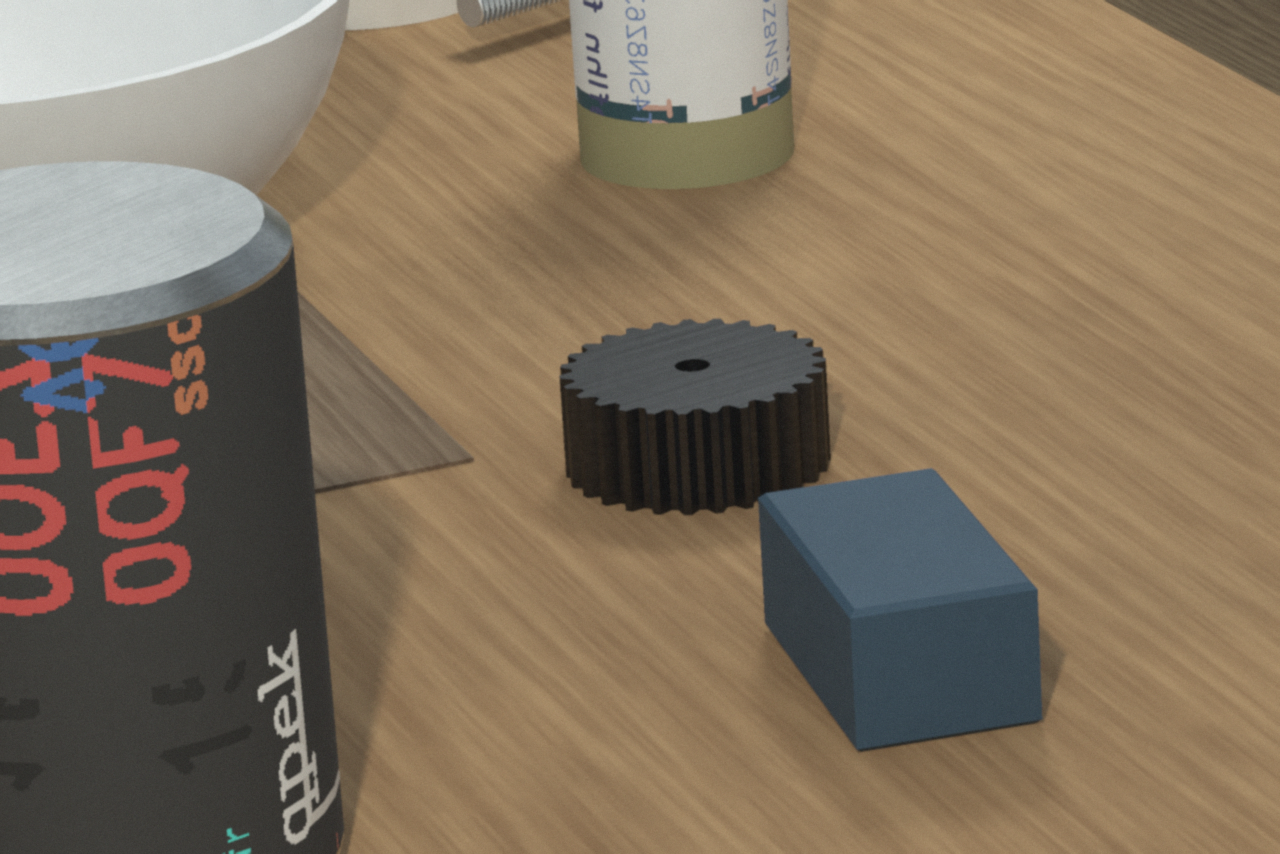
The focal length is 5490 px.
The distance from the camera to the block seen at (x=900, y=609) comes out to 90 cm.
Between point (x=983, y=64) and point (x=124, y=151), the nearer to the camera turns out to be point (x=124, y=151).
Point (x=1016, y=612) is at a depth of 91 cm.
From the lens, the gear seen at (x=694, y=416) is about 101 cm away.
Point (x=97, y=147) is at a depth of 108 cm.
The z-distance from the camera to point (x=773, y=809) is 89 cm.
Point (x=673, y=366) lies at roughly 103 cm from the camera.
Seen from the camera, point (x=314, y=464) lies at a depth of 105 cm.
